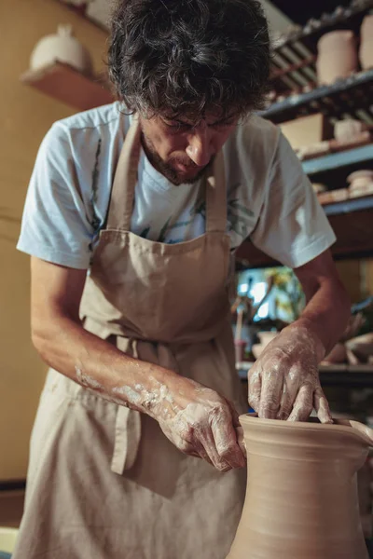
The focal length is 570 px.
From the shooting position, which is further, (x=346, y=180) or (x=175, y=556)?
(x=346, y=180)

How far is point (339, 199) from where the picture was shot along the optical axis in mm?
2447

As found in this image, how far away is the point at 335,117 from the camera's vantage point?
329cm

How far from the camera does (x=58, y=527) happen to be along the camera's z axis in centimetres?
122

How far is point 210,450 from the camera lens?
3.17 feet

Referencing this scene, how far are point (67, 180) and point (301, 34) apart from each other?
7.41 ft

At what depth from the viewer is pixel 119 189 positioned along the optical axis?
131 cm

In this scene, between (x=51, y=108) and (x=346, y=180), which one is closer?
(x=346, y=180)

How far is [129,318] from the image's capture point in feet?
4.46

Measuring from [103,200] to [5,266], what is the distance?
8.04 ft

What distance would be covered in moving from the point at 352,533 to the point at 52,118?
3653 millimetres

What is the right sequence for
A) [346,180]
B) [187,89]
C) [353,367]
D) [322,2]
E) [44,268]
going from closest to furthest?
[187,89] < [44,268] < [353,367] < [346,180] < [322,2]

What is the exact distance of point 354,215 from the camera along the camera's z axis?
2514 millimetres

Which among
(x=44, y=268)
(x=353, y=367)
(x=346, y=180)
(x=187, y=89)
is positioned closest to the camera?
(x=187, y=89)

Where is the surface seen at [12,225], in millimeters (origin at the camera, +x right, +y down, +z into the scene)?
(-1113, -343, 3635)

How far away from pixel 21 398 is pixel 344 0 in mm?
3254

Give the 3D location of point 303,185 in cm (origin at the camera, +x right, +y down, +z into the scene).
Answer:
(30, -24, 145)

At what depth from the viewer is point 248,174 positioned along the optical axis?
4.67 feet

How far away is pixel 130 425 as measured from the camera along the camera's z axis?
4.27ft

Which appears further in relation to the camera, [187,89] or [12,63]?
[12,63]

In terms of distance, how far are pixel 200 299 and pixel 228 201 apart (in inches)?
10.1

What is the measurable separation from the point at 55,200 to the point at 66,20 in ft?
11.0

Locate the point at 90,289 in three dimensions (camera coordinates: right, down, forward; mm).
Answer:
(-243, 25, 1442)
